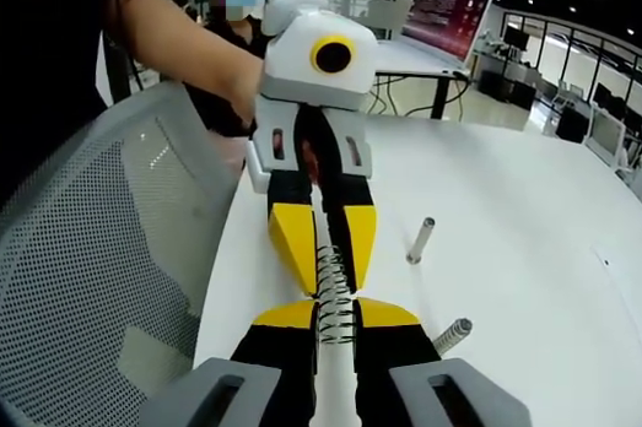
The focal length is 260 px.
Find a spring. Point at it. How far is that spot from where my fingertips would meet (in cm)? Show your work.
Where the fingertips would meet: at (335, 306), depth ≈ 12.5 cm
Spring: at (334, 296), depth ≈ 12.0 cm
Forward = object depth − fingertip depth = 12.0 − 12.5 = -0.5 cm
Right of the fingertips ≈ -0.1 cm
Down from the fingertips ≈ -0.9 cm
Total distance = √(forward² + right² + down²) = √((-0.5)² + (-0.1)² + (-0.9)²) = 1.0 cm
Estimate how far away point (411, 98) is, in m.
3.20
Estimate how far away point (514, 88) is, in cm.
385.6
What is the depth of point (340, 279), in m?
0.13
